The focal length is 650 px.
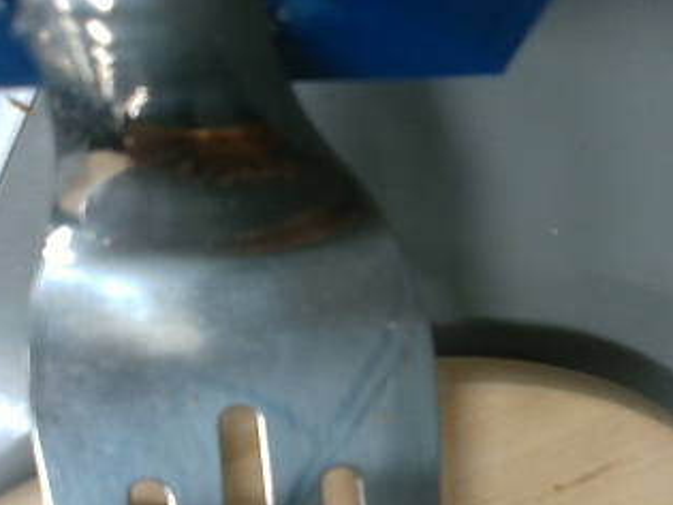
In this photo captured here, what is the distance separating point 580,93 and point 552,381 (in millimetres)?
44

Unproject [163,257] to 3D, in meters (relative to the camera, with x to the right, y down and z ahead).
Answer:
(-0.020, 0.001, 0.076)

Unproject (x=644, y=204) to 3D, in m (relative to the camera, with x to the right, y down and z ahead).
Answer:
(0.050, -0.008, 0.106)

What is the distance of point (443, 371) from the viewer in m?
0.101

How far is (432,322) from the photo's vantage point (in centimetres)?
11.4

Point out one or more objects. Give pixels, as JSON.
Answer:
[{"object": "spatula blade", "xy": [229, 317]}]

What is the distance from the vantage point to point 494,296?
11.2 cm

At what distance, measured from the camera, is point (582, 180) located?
0.105 m

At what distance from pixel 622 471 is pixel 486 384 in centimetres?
2.7

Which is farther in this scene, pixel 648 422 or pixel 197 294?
pixel 648 422

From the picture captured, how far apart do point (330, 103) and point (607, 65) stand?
4.2cm

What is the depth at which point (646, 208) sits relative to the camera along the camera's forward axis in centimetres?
10.7

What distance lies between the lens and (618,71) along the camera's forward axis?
0.326ft

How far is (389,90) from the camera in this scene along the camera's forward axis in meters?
0.101

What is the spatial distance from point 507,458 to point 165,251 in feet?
0.204

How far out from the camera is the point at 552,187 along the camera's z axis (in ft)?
0.346

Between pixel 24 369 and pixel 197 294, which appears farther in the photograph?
pixel 24 369
